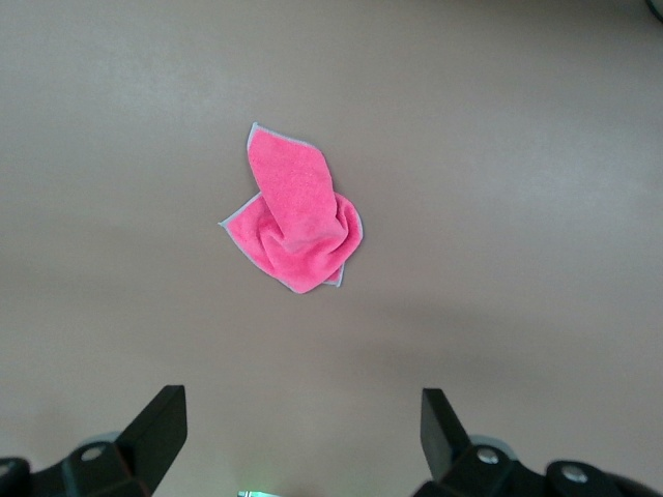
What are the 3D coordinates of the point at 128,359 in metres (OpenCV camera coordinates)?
(-0.318, 0.170, 0.618)

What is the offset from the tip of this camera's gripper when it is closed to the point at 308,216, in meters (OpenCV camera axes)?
(-0.025, -0.106, 0.393)

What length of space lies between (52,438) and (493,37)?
0.90 m

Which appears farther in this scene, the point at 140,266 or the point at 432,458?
the point at 140,266

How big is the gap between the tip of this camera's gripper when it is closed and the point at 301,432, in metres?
0.55

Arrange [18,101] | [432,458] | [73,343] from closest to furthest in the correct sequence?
[432,458]
[18,101]
[73,343]

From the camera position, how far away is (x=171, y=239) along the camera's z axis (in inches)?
23.05

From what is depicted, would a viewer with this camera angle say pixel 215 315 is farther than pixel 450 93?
Yes

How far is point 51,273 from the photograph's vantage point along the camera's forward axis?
586mm

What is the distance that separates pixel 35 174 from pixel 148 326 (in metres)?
0.27

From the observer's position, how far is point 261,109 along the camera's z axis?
1.823ft

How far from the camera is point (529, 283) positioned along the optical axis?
622 mm

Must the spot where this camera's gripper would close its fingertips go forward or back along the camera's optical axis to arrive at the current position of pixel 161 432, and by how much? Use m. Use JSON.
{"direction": "back", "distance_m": 0.037}

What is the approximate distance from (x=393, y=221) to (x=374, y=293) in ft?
0.38

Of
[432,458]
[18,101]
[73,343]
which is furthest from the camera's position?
[73,343]

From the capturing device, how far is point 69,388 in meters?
0.62

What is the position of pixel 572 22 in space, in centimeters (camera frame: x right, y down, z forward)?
(32.9, -31.5, 54.9)

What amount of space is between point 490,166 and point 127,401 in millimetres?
666

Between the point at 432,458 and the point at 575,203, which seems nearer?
the point at 432,458

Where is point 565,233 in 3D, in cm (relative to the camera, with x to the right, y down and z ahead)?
(35.3, -2.5, 60.8)

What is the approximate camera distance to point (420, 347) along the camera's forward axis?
635 millimetres

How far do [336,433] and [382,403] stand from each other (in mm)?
93

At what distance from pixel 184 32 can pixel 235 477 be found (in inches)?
27.06

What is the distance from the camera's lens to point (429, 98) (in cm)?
56.2

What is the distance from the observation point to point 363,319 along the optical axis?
2.042 ft

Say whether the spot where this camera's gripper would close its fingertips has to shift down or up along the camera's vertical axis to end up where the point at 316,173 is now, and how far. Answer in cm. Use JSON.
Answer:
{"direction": "up", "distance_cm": 16.7}

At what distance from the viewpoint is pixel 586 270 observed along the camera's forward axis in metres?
0.62
